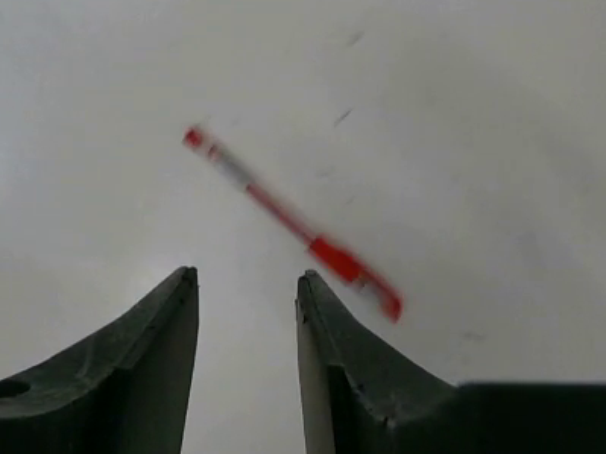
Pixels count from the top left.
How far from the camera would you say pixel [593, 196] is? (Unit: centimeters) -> approximately 32.2 cm
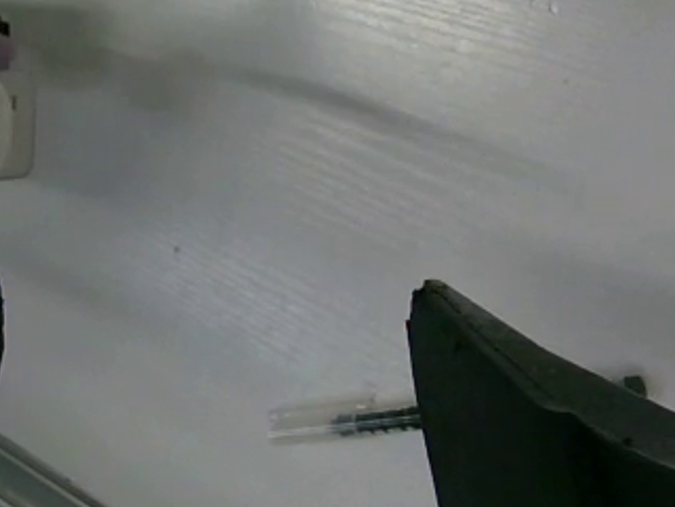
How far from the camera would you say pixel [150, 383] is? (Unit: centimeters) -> approximately 36.9 cm
